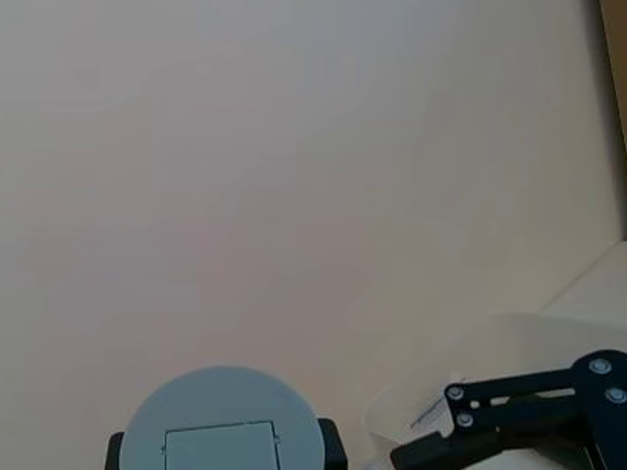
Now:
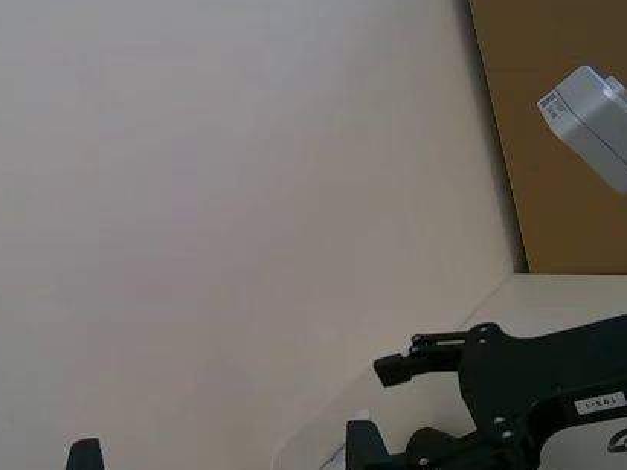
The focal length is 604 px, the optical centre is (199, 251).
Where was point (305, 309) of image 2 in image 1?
[399, 268]
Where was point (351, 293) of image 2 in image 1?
[446, 255]
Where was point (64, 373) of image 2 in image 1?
[162, 318]
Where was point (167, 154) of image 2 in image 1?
[264, 107]
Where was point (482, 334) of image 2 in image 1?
moved
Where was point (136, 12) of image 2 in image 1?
out of view
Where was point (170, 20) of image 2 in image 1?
out of view
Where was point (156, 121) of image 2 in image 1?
[255, 73]
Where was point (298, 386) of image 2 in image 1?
[388, 346]
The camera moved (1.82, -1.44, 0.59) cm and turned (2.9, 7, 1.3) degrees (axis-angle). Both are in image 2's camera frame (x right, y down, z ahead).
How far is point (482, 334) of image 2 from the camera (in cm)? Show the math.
Match in image 1: it moved, so can't triangulate
Depth by eye ≈ 33.8 cm
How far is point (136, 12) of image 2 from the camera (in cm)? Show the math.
Match in image 1: out of view, so can't triangulate
Depth by eye ≈ 50.4 cm
